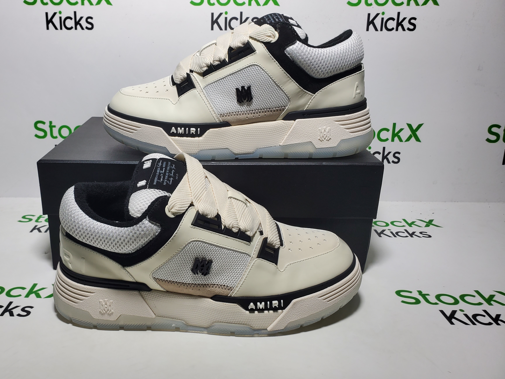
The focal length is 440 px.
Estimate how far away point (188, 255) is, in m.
0.364
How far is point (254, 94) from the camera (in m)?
0.429
